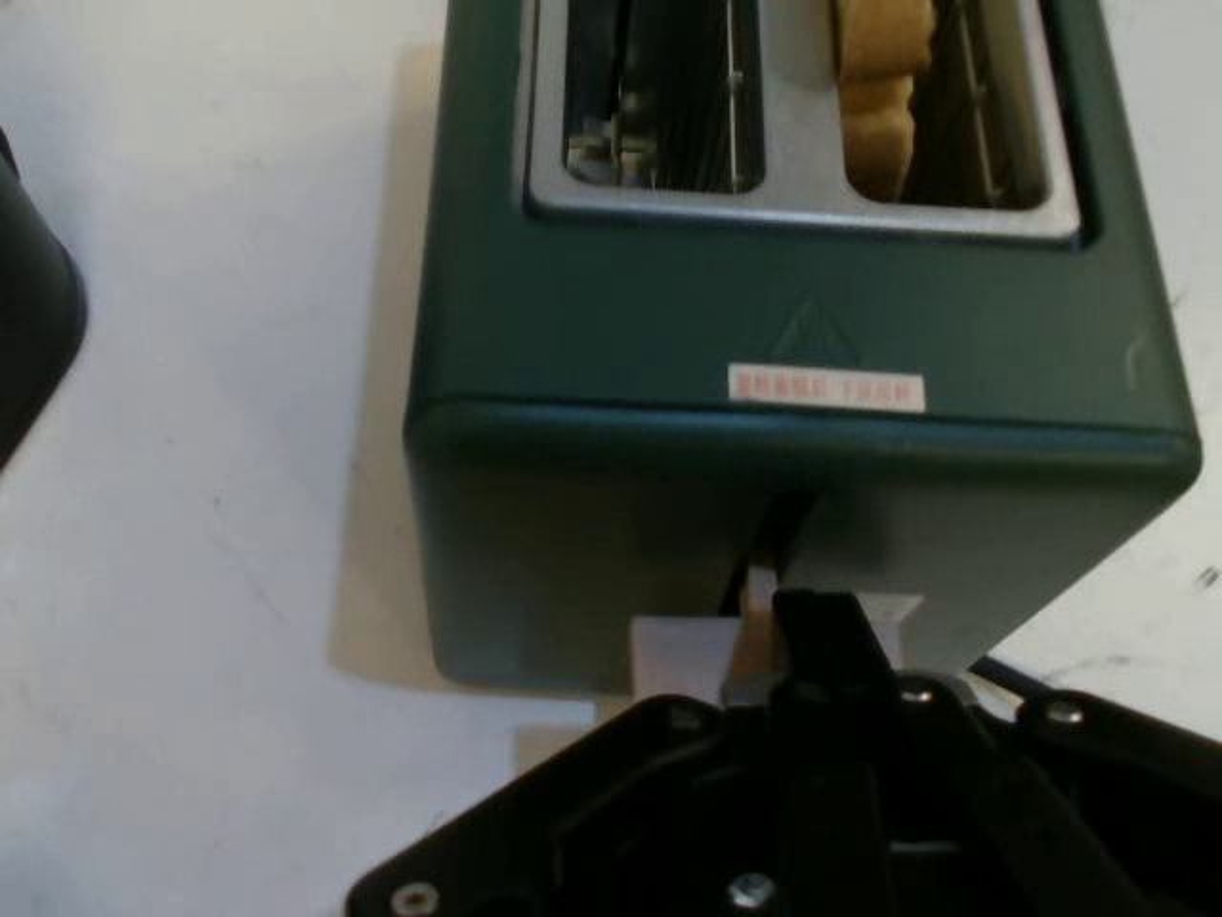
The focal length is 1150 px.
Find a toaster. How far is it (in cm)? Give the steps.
Pixel: (707, 362)
Edges: (415, 345), (1175, 345)
Size in pixels = 1175 - 415 = 760 px
Physical size ~ 12.1 cm
Depth = focal length * physical size / size in pixels = 1150 * 12.1 / 760 = 18.3 cm
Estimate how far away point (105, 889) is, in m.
0.282
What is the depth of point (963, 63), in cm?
23.2
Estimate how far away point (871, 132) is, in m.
0.201
